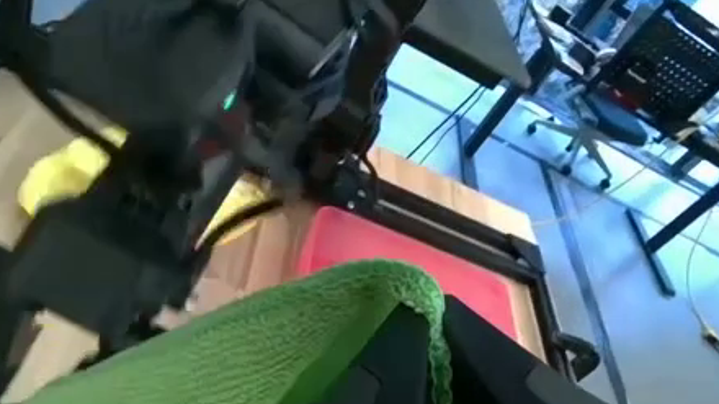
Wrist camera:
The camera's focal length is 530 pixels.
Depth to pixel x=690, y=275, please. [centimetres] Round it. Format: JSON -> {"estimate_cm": 363}
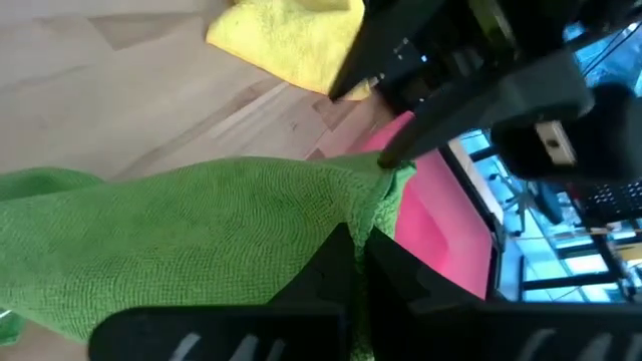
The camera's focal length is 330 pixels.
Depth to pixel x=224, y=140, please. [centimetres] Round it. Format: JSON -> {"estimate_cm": 31}
